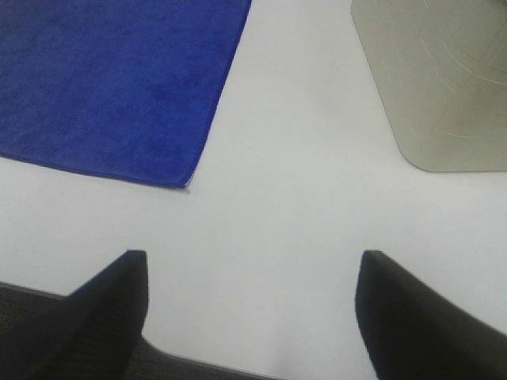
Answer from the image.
Measured only along the gripper's pointing direction, how far away from the fingertips is the towel seen at <112, 79>?
Answer:
367 mm.
Looking at the image, is the towel seen at <112, 79> situated on the gripper's left or right?
Answer:
Left.
For the towel seen at <112, 79>, give the up-or-down offset from the gripper's boresight in the wrist image.
Answer:
13 mm up.
